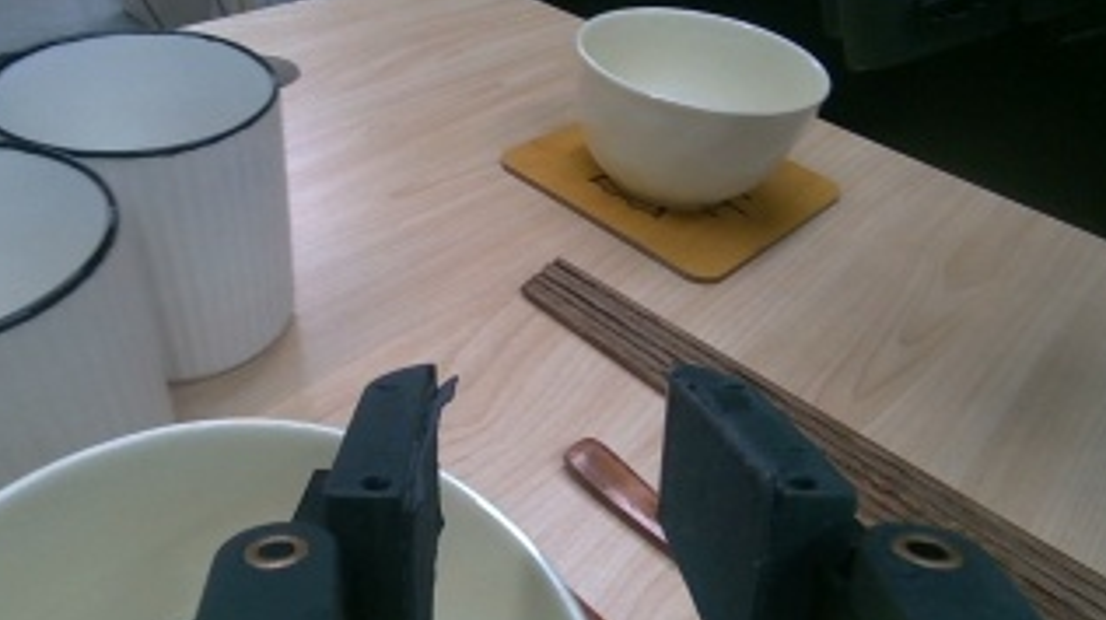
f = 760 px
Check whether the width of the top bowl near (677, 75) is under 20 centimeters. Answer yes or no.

yes

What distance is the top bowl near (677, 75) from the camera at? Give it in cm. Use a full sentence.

The distance from the camera to the top bowl near (677, 75) comes out to 41.5 centimeters.

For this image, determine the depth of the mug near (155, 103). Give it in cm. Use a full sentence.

The range from the camera to the mug near (155, 103) is 27.2 centimeters.

